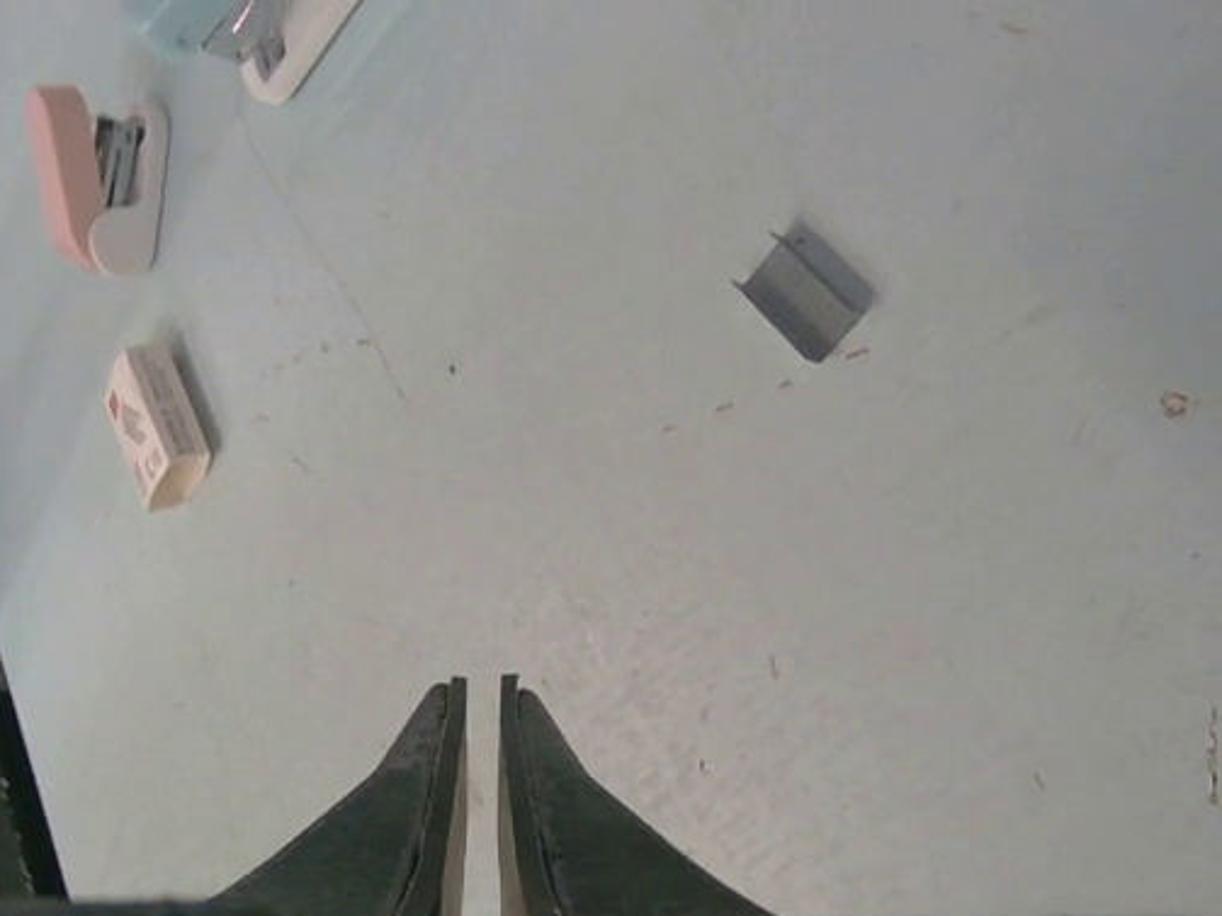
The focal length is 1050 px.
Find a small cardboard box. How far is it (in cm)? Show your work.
Pixel: (151, 411)
Opposite edges: (126, 349), (185, 499)
Span in pixels = √((185 - 126)² + (499 - 349)²) = 161 px
True span ≈ 5.9 cm
Distance from the camera = focal length × true span / span in pixels = 1050 × 5.9 / 161 = 38.5 cm
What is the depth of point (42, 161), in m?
0.383
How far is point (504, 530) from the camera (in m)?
0.277
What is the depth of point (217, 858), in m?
0.383
